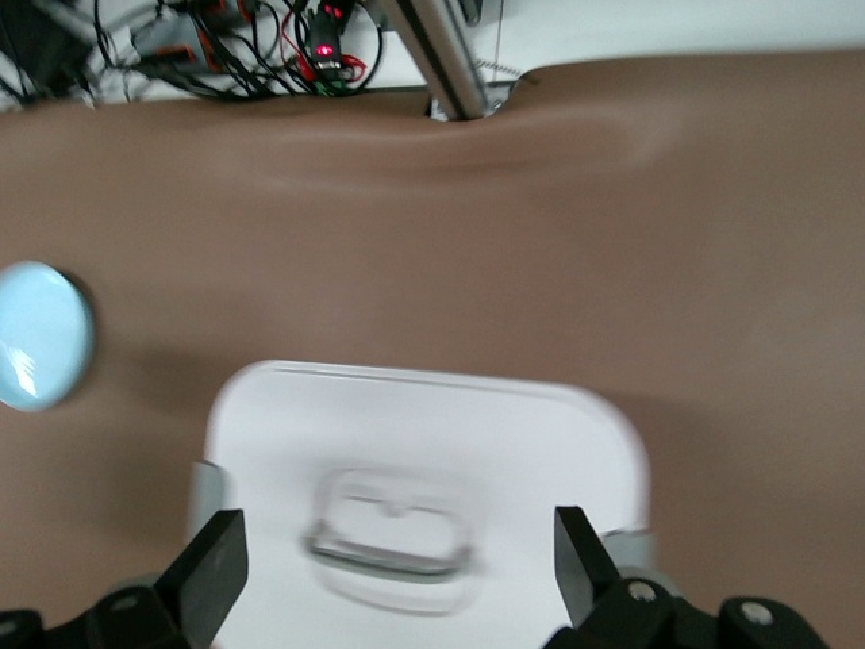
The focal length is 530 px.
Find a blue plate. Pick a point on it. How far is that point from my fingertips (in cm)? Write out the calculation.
Where the fingertips would meet: pixel (401, 517), depth ~ 16.4 cm
Blue plate: pixel (46, 323), depth ~ 67.7 cm
Forward = object depth - fingertip depth = 67.7 - 16.4 = 51.3 cm
Right of the fingertips ~ -49.7 cm
Down from the fingertips ~ -6.3 cm
Straight-line distance = sqrt(forward**2 + right**2 + down**2) = sqrt(51.3**2 + (-49.7)**2 + (-6.3)**2) = 71.7 cm
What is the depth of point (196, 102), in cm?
64.6
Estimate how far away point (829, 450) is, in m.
0.43
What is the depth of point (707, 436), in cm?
45.7
